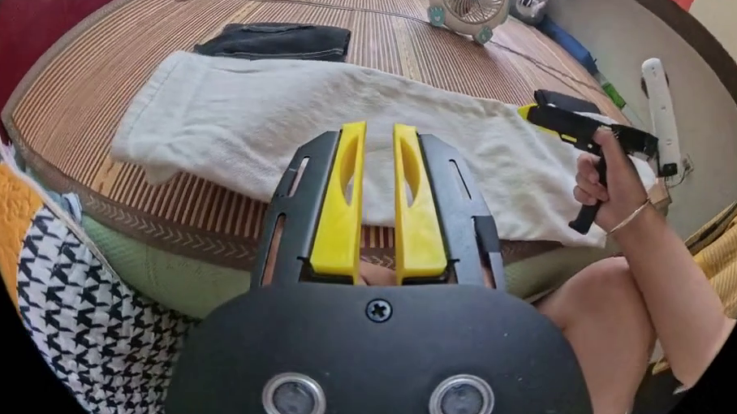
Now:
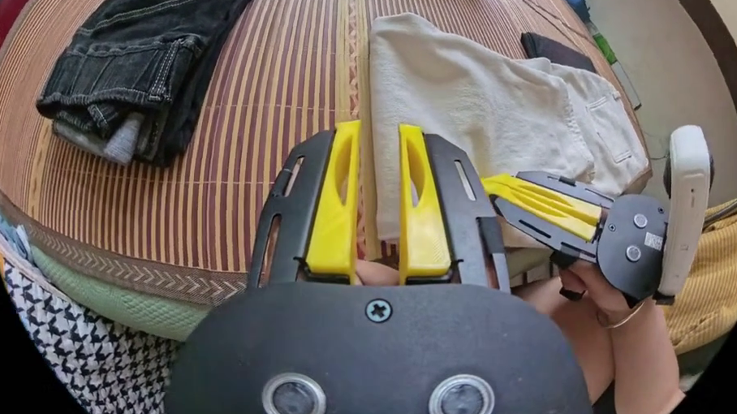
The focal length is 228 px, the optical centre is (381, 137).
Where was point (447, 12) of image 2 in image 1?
[477, 80]
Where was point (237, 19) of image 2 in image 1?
hidden
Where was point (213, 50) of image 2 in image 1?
hidden
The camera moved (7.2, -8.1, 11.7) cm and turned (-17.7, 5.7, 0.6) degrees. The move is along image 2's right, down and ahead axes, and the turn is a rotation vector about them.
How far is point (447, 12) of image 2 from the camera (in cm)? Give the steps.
In image 1: (477, 80)
Lens distortion: too large to triangulate
Estimated depth ≈ 45.0 cm
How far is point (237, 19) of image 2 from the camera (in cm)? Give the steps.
In image 1: hidden, so can't triangulate
Estimated depth ≈ 26.9 cm
